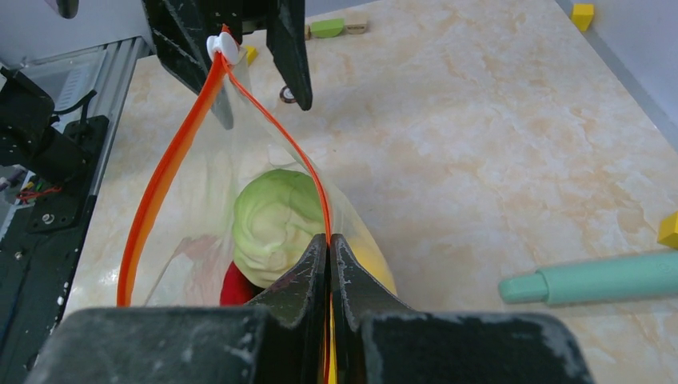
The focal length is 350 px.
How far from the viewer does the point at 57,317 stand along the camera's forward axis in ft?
1.29

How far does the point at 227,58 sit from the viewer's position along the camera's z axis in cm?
17.2

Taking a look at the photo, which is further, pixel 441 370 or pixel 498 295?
pixel 498 295

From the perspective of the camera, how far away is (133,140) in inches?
20.57

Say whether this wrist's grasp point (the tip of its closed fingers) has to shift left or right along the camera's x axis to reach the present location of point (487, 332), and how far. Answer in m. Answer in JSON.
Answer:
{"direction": "right", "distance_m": 0.018}

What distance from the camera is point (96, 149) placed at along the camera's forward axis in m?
0.51

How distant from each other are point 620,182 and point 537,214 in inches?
3.73

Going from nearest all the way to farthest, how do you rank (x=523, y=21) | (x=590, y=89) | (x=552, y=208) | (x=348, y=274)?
1. (x=348, y=274)
2. (x=552, y=208)
3. (x=590, y=89)
4. (x=523, y=21)

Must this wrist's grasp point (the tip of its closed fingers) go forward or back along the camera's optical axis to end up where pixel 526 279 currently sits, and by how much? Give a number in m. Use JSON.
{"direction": "forward", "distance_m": 0.156}

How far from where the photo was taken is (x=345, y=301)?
3.11 inches

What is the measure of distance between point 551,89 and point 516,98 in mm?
45

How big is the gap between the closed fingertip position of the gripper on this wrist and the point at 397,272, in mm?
221

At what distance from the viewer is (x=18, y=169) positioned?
52.2 centimetres

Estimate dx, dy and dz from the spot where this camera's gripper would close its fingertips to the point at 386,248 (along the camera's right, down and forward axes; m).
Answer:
(0.054, 0.037, 0.219)

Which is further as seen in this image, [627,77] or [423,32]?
[423,32]

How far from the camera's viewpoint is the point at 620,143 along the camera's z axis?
15.01 inches

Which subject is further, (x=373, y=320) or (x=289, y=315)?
(x=289, y=315)

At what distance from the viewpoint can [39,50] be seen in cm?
66.2

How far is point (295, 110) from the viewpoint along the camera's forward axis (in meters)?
0.49

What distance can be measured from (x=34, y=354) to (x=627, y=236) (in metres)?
0.63

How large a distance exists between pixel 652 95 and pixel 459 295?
356 millimetres

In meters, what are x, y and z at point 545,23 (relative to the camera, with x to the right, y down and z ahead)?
(0.299, -0.248, 0.496)

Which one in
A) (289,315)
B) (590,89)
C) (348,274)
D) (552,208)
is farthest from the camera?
(590,89)

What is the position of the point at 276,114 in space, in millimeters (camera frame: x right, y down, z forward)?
(-90, -114, 496)

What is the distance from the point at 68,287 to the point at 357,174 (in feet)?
1.23

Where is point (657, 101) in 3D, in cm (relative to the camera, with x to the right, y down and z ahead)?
(38.4, -11.2, 41.3)

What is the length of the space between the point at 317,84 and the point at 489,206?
0.30 metres
